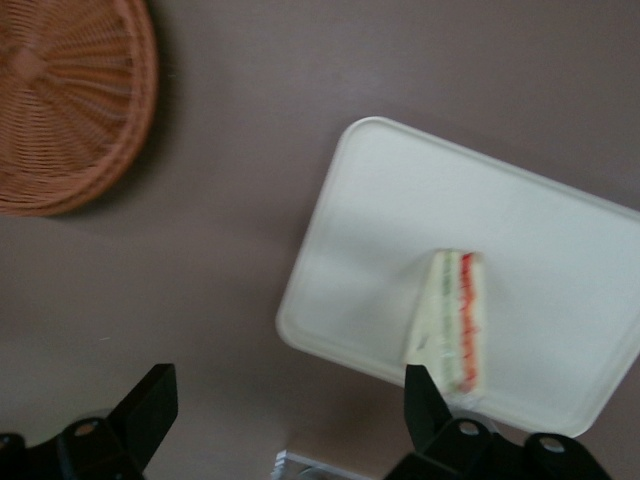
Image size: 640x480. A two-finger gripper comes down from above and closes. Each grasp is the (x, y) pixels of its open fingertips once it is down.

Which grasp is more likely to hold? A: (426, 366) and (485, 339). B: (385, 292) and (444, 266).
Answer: A

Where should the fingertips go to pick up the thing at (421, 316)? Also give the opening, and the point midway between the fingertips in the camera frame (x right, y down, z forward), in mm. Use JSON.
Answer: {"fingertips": [[405, 324], [498, 324]], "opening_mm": 87, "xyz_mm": [123, 76, 370]}

